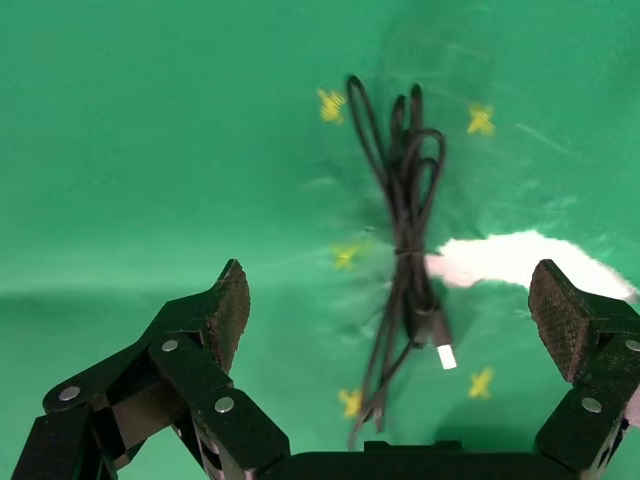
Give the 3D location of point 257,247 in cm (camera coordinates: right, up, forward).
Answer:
(-2.9, -0.4, 20.7)

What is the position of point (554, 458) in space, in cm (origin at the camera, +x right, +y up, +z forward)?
(3.7, -3.5, 6.5)

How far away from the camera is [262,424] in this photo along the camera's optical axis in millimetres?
77

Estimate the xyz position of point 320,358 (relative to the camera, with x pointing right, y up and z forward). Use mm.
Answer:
(1, -57, 210)

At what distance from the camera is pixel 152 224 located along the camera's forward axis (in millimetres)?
211

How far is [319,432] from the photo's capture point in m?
0.214

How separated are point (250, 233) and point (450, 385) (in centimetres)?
12.0

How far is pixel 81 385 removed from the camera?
0.093 m

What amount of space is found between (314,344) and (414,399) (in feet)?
0.182

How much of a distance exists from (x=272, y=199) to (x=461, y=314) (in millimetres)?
103

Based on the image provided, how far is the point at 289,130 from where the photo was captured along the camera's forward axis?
20.0 centimetres

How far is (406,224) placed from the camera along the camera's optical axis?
195 millimetres

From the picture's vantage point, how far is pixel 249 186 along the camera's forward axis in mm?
205

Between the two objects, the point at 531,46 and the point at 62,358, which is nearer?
the point at 531,46

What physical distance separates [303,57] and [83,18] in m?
0.101

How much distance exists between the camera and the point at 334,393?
0.211 m

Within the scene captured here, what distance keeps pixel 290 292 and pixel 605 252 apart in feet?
0.487

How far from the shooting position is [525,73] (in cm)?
18.7

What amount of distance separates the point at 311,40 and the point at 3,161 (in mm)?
154
